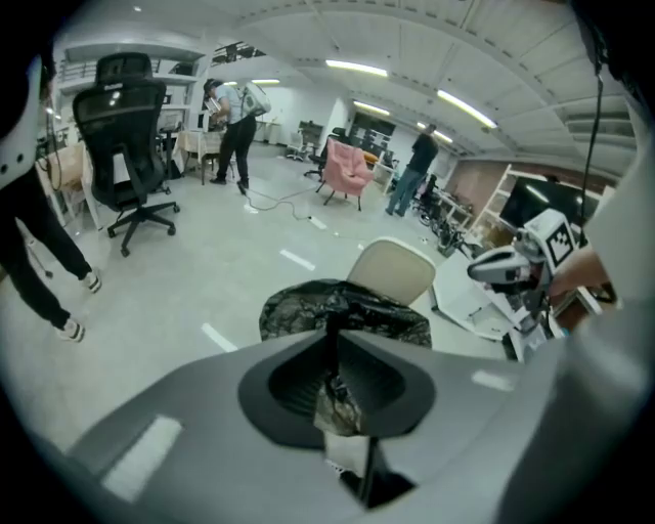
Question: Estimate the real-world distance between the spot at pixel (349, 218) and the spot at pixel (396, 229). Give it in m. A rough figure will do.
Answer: 0.8 m

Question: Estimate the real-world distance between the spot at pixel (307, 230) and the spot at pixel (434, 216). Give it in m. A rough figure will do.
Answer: 4.9 m

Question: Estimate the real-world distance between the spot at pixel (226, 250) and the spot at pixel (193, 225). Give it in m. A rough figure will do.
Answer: 0.4 m

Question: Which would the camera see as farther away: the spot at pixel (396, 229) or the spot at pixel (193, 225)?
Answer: The spot at pixel (396, 229)

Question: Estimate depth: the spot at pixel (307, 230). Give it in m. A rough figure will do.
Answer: 1.4 m

